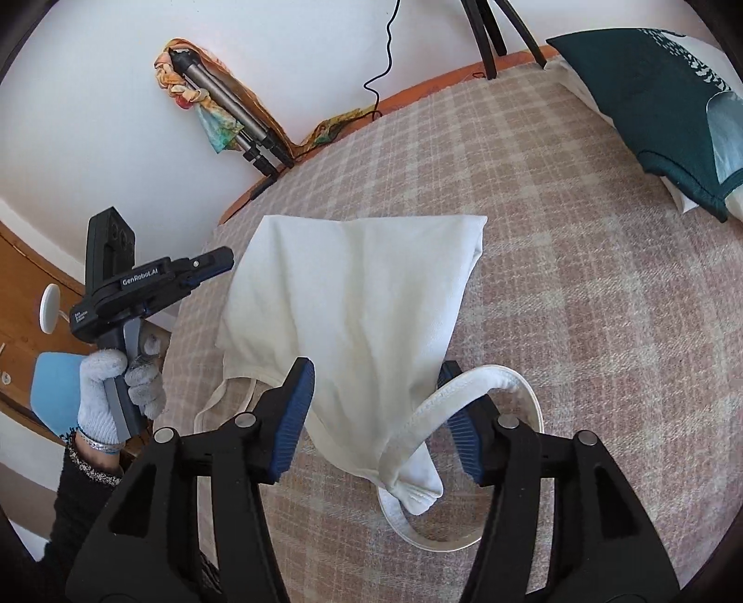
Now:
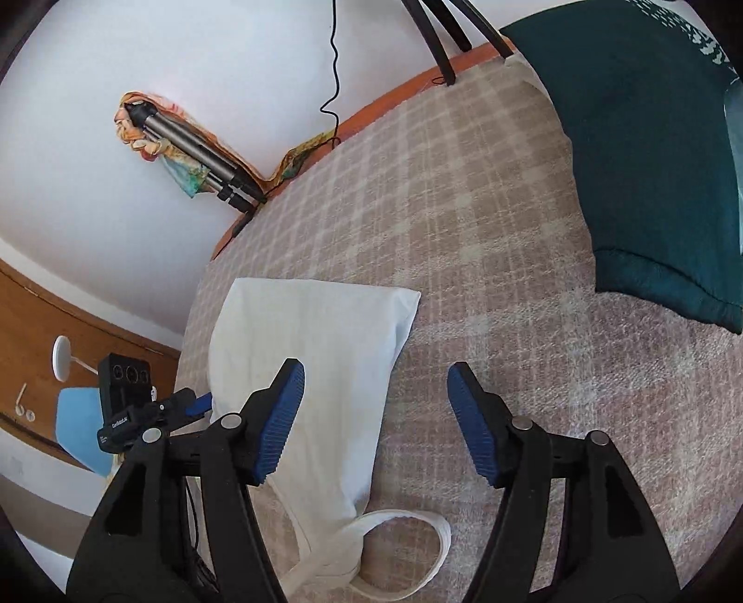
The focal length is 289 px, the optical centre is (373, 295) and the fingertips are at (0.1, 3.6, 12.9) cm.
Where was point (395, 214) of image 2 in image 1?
[454, 165]
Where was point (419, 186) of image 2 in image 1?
[474, 146]
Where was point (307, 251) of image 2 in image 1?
[356, 197]
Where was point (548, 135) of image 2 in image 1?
[579, 121]
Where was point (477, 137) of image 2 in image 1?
[521, 117]
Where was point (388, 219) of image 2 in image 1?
[447, 168]
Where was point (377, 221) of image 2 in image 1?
[435, 171]
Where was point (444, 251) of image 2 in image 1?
[506, 189]
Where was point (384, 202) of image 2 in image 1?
[441, 157]
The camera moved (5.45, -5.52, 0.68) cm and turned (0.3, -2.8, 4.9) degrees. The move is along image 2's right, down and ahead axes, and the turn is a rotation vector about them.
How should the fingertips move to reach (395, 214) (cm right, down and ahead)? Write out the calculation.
In image 1: (454, 165)
Lens distortion: too large to triangulate
Depth by eye ≈ 22.3 cm
Right of the camera ≈ 1.8 cm
Down from the camera ≈ -6.4 cm
From the fingertips = (right, down, depth) − fingertips = (1.8, -6.4, 22.3) − (0.1, 3.6, 12.9) = (1.7, -10.0, 9.4) cm
Between the fingers? no
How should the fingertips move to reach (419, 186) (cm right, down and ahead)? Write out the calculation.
In image 1: (474, 146)
Lens distortion: too large to triangulate
Depth by eye ≈ 22.2 cm
Right of the camera ≈ 3.7 cm
Down from the camera ≈ -8.9 cm
From the fingertips = (right, down, depth) − fingertips = (3.7, -8.9, 22.2) − (0.1, 3.6, 12.9) = (3.6, -12.5, 9.3) cm
Between the fingers? no
